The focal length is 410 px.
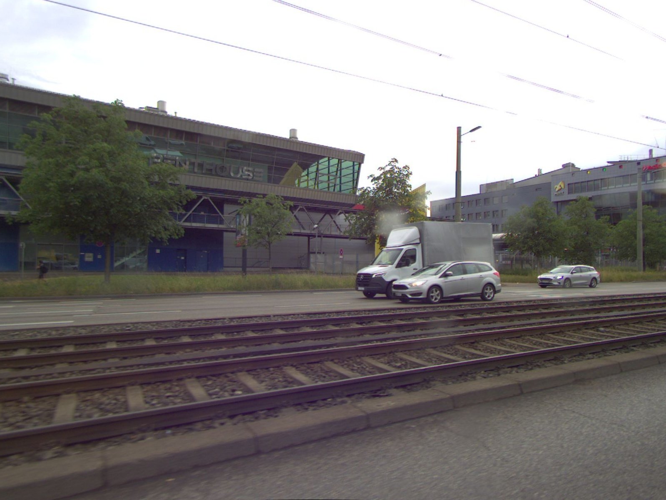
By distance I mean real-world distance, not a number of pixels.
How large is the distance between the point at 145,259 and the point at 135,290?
2200 centimetres

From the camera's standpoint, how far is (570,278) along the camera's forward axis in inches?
1076

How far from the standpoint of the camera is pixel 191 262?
43.3 metres

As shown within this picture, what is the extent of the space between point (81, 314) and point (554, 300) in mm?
14709

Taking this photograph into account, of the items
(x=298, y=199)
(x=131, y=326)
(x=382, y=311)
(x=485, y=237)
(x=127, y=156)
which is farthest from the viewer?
(x=298, y=199)

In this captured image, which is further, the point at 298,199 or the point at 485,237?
the point at 298,199

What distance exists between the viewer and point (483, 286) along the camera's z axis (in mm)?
15583

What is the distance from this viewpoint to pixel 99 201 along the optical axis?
770 inches

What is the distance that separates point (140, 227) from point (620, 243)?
52.8m

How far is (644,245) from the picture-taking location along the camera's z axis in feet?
158

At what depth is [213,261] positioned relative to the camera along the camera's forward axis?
1760 inches

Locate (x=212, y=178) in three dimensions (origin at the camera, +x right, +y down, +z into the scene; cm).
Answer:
(-1310, -744, 4413)

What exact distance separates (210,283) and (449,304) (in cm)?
1462

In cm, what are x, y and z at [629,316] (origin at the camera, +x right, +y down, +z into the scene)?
(745, 161, 1061)

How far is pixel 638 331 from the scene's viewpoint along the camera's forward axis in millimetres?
7856

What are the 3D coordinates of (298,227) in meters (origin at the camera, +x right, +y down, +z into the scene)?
(-4.09, -2.55, 47.50)

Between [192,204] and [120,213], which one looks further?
[192,204]

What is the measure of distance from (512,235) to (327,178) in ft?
75.3

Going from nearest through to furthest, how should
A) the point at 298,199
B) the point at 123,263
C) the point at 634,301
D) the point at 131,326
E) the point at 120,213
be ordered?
the point at 131,326 → the point at 634,301 → the point at 120,213 → the point at 123,263 → the point at 298,199

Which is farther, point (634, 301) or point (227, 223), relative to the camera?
point (227, 223)

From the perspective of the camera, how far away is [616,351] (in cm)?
587

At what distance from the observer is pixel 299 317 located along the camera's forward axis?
9391mm

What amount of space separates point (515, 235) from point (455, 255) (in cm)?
2270
